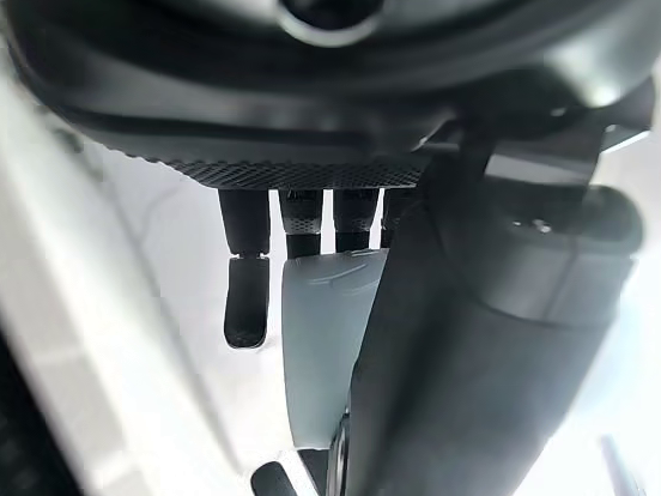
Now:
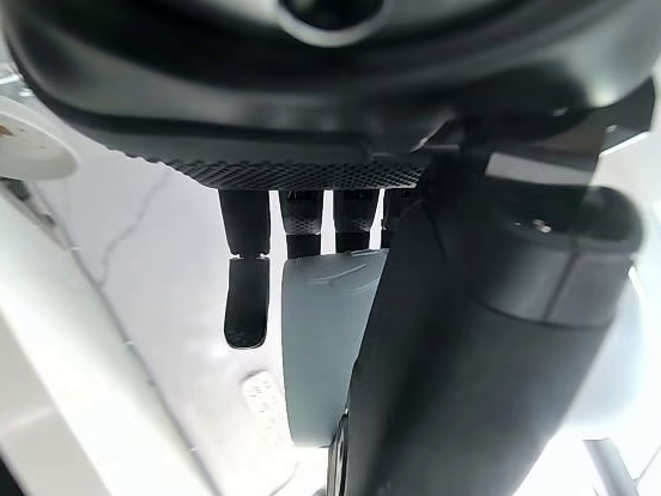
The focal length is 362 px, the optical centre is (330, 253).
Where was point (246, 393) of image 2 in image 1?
[259, 360]
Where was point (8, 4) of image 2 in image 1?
on the gripper
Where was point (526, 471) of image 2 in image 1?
on the gripper
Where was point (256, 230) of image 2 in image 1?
on the gripper
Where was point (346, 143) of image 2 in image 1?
on the gripper
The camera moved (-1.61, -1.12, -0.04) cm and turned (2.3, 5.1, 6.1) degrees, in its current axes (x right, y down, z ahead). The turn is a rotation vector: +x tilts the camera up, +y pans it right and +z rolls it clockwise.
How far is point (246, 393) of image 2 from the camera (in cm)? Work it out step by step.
In image 1: (259, 360)
Lens distortion: small
With the camera's turn undone = (259, 360) rotated by (-2.3, -5.1, -6.1) degrees = (237, 387)
Parallax in x = 237 - 246 = -9 px, too small to triangulate
Depth by eye ≈ 71.6 cm
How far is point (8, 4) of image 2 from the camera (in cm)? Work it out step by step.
In image 1: it moves with the camera, so can't triangulate
Depth by eye ≈ 4.4 cm
